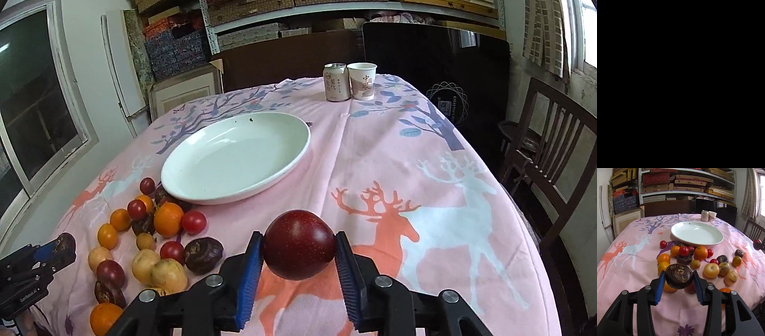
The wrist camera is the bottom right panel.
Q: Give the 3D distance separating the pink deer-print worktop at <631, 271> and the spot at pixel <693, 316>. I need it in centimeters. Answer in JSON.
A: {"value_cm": 20.6}
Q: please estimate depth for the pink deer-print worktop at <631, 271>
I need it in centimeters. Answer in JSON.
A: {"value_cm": 20.0}
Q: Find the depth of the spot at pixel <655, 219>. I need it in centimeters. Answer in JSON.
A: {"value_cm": 63.4}
